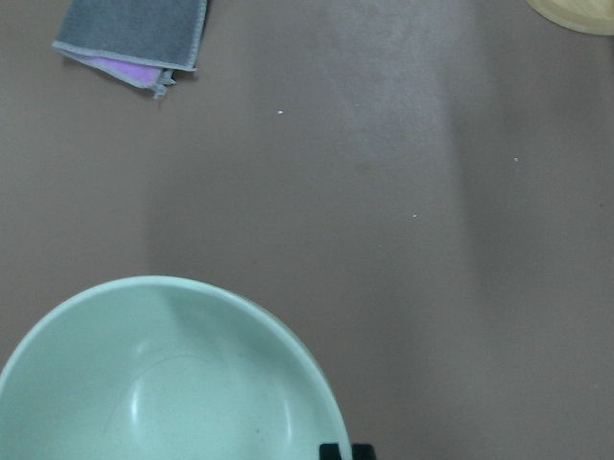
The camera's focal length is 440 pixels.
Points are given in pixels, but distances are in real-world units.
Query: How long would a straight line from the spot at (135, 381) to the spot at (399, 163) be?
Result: Approx. 23.5 centimeters
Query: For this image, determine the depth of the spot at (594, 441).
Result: Approx. 29.0 centimeters
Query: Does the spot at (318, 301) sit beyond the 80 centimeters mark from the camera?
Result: No
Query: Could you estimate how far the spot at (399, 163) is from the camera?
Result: Approx. 34.1 centimeters
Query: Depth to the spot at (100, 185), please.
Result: Approx. 38.3 centimeters
